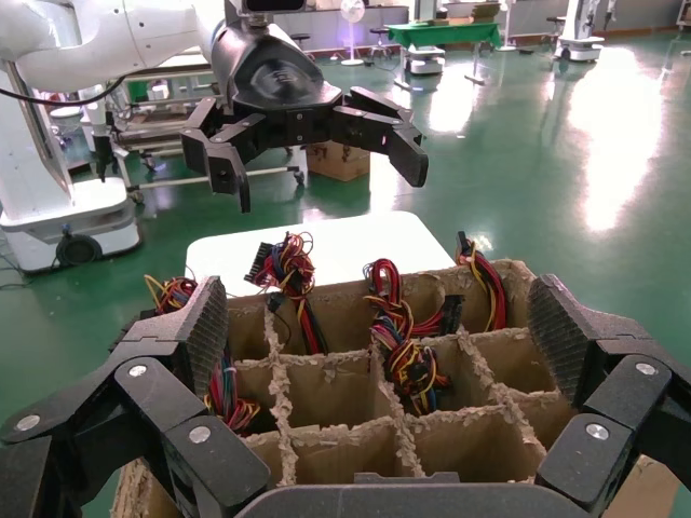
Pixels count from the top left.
The surface at [613, 122] vs the surface at [120, 97]: how much deeper into the scene is the first, in meters? -> Roughly 0.91 metres
What's the camera depth reading for the surface at [468, 157], in meters? -> Roughly 3.55 metres
The surface at [90, 233]: less than 2 metres from camera? -> No
